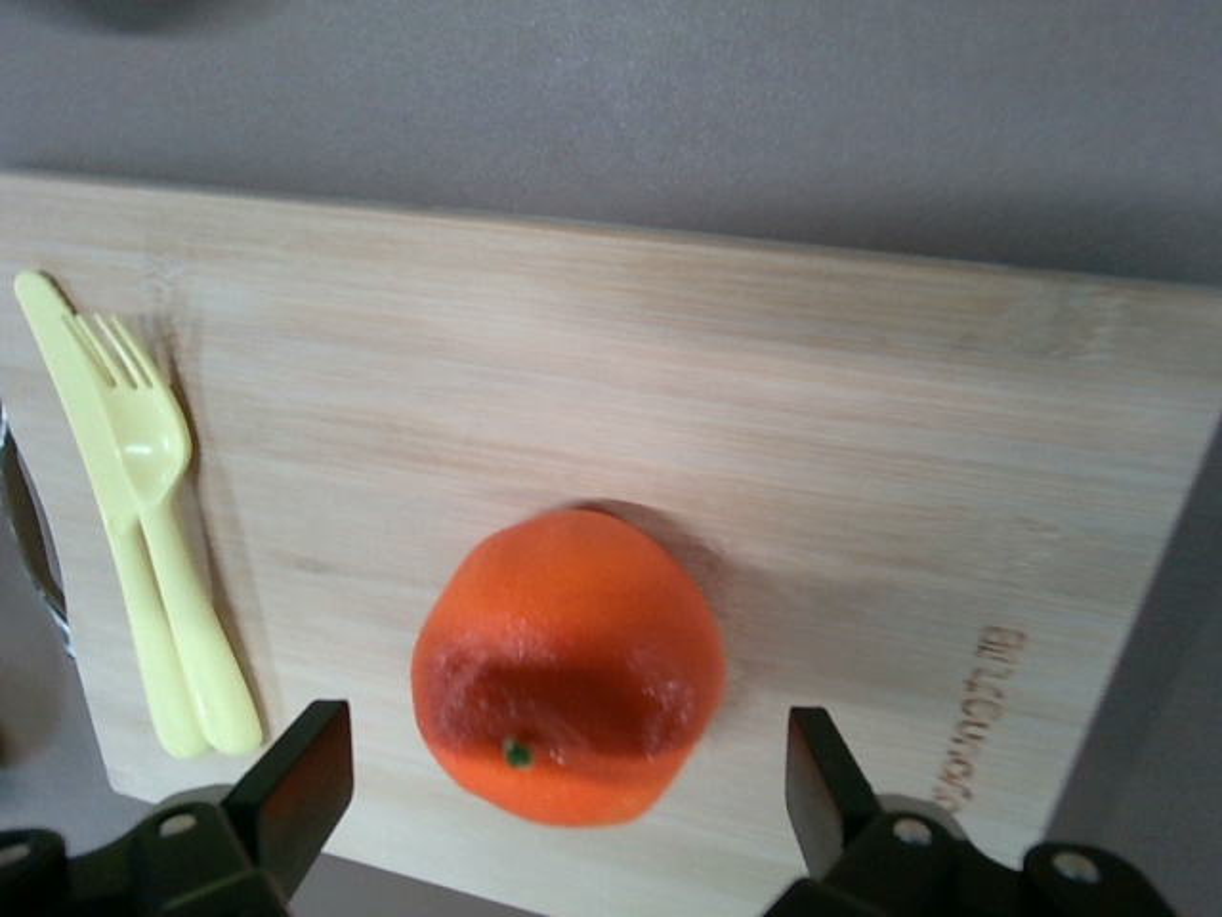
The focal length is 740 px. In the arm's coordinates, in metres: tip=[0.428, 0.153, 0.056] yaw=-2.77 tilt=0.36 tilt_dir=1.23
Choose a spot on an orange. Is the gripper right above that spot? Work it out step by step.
Orange: at (569, 665)
Where the gripper would land: (570, 746)
Error right in the image ≈ 0.001 m
Error up in the image ≈ 0.021 m
Image right, in the arm's axes = (cos(yaw), sin(yaw)) = (cos(-2.77), sin(-2.77)) = (-0.932, -0.363)
Image up, in the arm's axes = (-sin(yaw), cos(yaw)) = (0.363, -0.932)
Move = error right · image right + error up · image up = 0.001 · (-0.932, -0.363) + 0.021 · (0.363, -0.932) = (0.007, -0.020) m
Goal = tip + move = (0.428, 0.153) + (0.007, -0.020) = (0.435, 0.133) m
Distance to move = √(0.007² + (-0.020)²) = 0.021 m
Lined up (within 0.02 m)? 0.021 ≥ 0.02, so no
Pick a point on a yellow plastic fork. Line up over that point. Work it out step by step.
Yellow plastic fork: at (163, 516)
Where the gripper would land: (570, 746)
Error right in the image ≈ -0.140 m
Error up in the image ≈ 0.026 m
Image right, in the arm's axes = (cos(yaw), sin(yaw)) = (cos(-2.77), sin(-2.77)) = (-0.932, -0.363)
Image up, in the arm's axes = (-sin(yaw), cos(yaw)) = (0.363, -0.932)
Move = error right · image right + error up · image up = -0.140 · (-0.932, -0.363) + 0.026 · (0.363, -0.932) = (0.140, 0.027) m
Goal = tip + move = (0.428, 0.153) + (0.140, 0.027) = (0.568, 0.180) m
Distance to move = √(0.140² + 0.027²) = 0.143 m
Lined up to begin with (within 0.02 m)? 0.143 ≥ 0.02, so no
